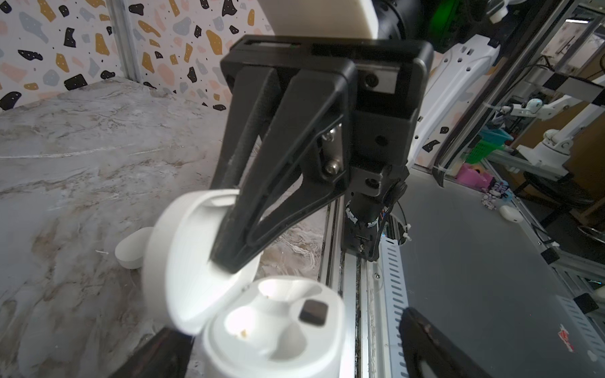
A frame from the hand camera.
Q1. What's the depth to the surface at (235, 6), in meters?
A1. 0.602 m.

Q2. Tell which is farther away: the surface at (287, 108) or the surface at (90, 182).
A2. The surface at (90, 182).

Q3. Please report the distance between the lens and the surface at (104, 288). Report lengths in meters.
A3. 0.274 m.

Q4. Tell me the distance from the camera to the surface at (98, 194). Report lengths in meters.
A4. 0.370 m.

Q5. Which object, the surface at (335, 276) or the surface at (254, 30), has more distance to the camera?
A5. The surface at (254, 30).

